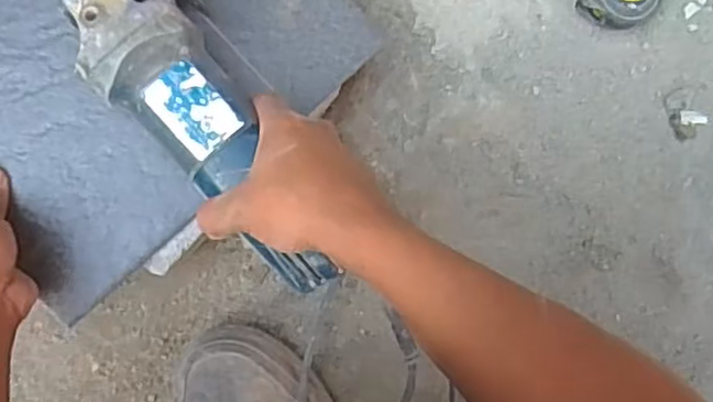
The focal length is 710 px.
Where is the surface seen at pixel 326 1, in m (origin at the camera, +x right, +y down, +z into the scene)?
(-0.023, -0.152, 0.541)

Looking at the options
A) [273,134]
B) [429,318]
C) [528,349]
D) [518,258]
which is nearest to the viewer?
[528,349]

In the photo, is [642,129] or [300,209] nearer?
[300,209]

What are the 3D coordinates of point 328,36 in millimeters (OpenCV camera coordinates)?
(-21, -125, 539)

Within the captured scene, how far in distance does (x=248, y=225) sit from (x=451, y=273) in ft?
0.421

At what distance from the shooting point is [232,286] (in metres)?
0.614

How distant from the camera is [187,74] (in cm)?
45.3

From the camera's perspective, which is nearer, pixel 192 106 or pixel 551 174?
pixel 192 106

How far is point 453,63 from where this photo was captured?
62.1cm

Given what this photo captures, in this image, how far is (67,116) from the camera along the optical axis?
518 mm

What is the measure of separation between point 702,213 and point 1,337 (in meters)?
0.571

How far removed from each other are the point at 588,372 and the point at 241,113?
0.261 meters

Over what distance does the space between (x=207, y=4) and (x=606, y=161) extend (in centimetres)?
37.0

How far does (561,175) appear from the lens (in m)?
0.627

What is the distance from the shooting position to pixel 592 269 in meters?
0.634

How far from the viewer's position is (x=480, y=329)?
0.351m

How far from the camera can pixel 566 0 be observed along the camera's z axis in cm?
62.0

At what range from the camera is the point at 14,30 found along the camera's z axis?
1.705 feet

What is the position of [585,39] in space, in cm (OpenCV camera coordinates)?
(20.7, -14.6, 62.5)

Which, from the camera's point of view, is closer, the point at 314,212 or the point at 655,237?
the point at 314,212

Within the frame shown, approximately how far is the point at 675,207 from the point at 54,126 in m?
0.525

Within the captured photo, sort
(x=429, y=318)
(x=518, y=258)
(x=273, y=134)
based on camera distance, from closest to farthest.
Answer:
(x=429, y=318), (x=273, y=134), (x=518, y=258)

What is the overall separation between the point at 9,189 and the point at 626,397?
1.385 ft
